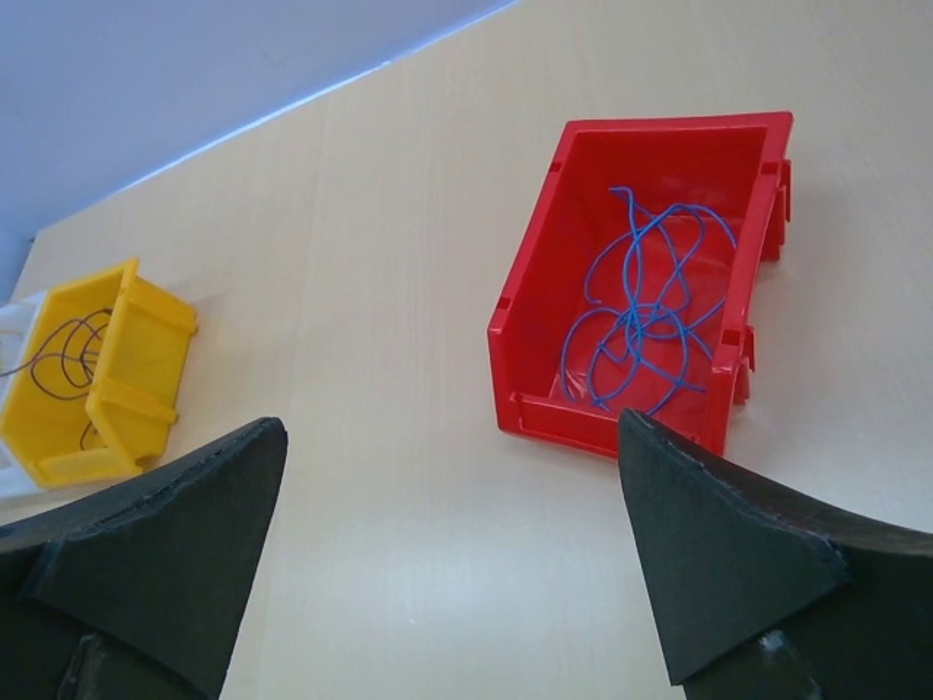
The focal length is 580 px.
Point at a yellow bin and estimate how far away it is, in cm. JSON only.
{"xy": [124, 426], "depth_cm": 44.7}
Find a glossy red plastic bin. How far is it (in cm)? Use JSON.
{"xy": [723, 164], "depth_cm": 30.5}
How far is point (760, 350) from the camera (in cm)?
31.0
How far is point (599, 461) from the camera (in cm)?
32.4
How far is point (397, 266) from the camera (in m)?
0.46
